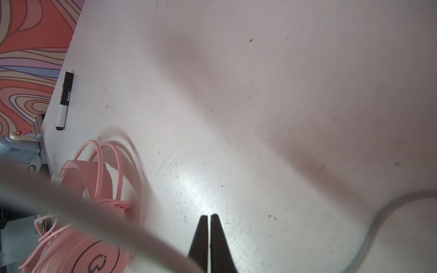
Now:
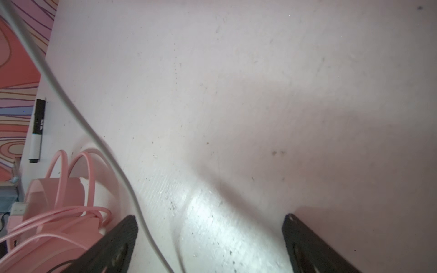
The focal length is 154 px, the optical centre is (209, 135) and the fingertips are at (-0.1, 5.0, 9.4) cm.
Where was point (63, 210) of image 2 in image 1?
[102, 201]
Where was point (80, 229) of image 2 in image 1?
[113, 216]
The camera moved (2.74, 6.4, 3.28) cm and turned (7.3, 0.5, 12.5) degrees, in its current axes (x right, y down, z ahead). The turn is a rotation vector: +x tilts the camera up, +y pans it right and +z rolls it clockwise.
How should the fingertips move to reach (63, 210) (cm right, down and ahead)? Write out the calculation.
In image 1: (102, 201)
Lens distortion: small
Without the rotation = (102, 201) rotated by (-7.3, -0.5, -12.5) degrees = (112, 250)
Shift in x = 112 - 63 = 49 px
Pixels from centre = 112 - 209 = -97 px
Depth = (focal length · move right - pixels from centre · move ahead) / shift = (154 · 2.74 - (-97) · 3.28) / 49 = (421.96 - (-318.16)) / 49 = 740.12 / 49 = 15.1 cm
Right of the camera ≈ -14.4 cm
Down from the camera ≈ 6.9 cm
From the fingertips = (right, down, depth) - fingertips = (-14.4, 6.9, 15.1) - (-0.1, 5.0, 9.4) = (-14.3, 1.9, 5.7) cm
Between the fingers? no
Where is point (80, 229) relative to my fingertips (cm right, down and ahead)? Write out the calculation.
In image 1: (113, 216)
Lens distortion: small
Without the rotation = (113, 216) rotated by (-7.3, -0.5, -12.5) degrees = (126, 265)
Shift in x = 126 - 80 = 46 px
Pixels from centre = 126 - 209 = -83 px
Depth = (focal length · move right - pixels from centre · move ahead) / shift = (154 · 2.74 - (-83) · 3.28) / 46 = (421.96 - (-272.24)) / 46 = 694.2 / 46 = 15.1 cm
Right of the camera ≈ -12.7 cm
Down from the camera ≈ 8.6 cm
From the fingertips = (right, down, depth) - fingertips = (-12.7, 8.6, 15.1) - (-0.1, 5.0, 9.4) = (-12.6, 3.6, 5.7) cm
Between the fingers? no
